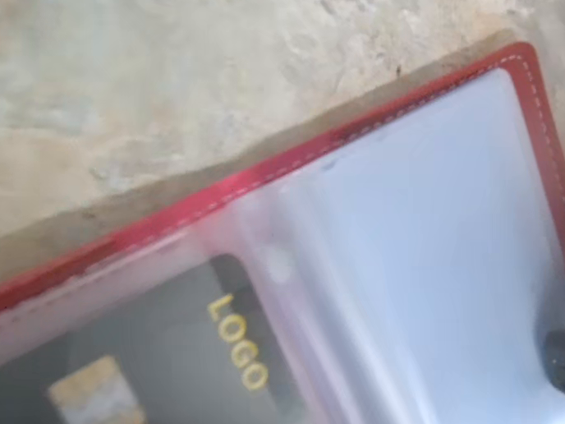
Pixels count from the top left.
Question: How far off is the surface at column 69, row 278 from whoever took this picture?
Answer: about 3.5 inches

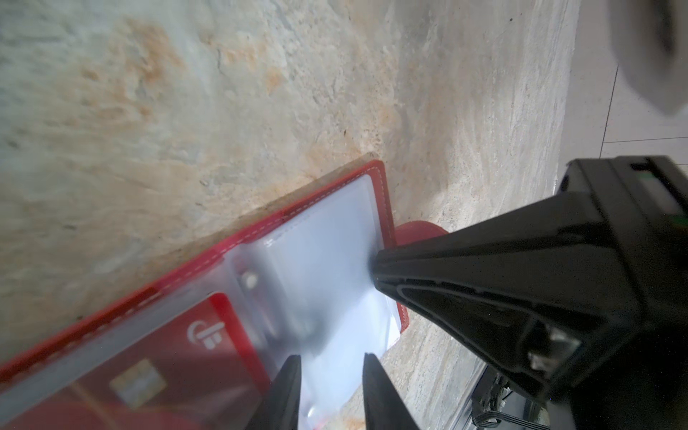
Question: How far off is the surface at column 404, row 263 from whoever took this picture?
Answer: about 4.4 inches

